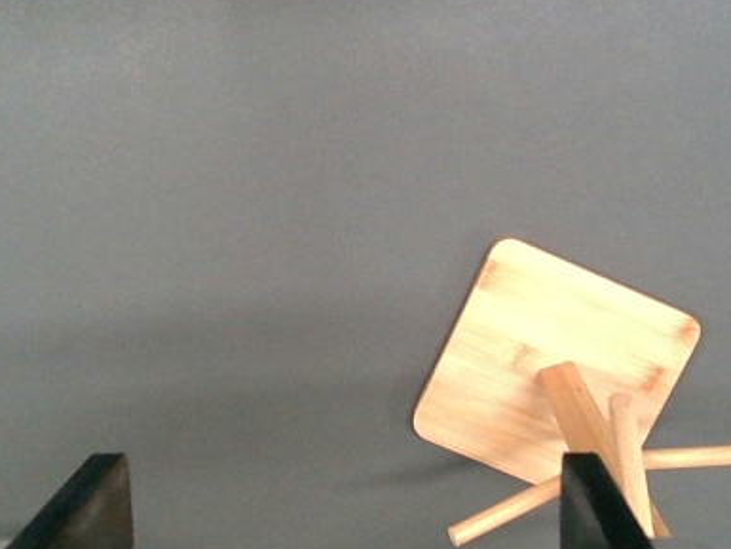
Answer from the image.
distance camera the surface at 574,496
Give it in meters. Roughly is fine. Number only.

0.14

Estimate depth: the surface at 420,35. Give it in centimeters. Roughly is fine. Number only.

49

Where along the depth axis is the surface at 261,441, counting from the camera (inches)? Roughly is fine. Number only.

22

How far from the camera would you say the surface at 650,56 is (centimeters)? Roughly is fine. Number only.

49

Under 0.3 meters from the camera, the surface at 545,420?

no

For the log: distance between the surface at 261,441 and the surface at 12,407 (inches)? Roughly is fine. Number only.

8

